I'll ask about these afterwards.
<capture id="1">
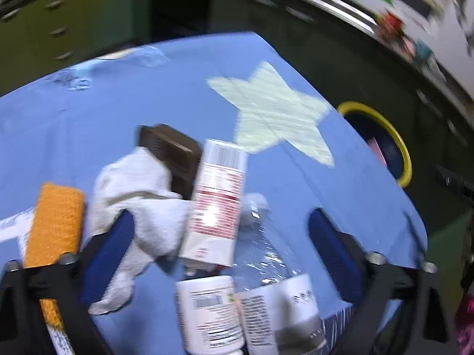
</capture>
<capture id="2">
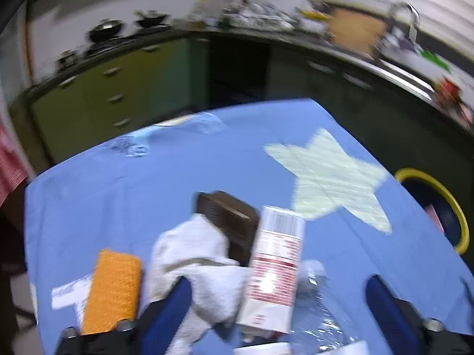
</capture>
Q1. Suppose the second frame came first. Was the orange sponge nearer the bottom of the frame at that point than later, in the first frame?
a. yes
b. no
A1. a.

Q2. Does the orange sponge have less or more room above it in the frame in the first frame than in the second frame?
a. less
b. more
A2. a.

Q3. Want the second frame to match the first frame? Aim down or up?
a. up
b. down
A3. b.

